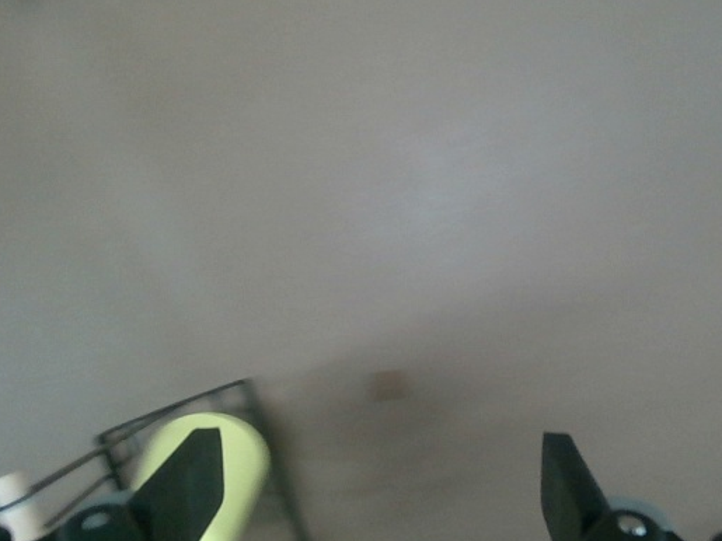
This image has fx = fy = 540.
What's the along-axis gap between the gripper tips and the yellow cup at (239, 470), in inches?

6.6

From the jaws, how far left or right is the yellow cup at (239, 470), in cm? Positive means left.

10.4

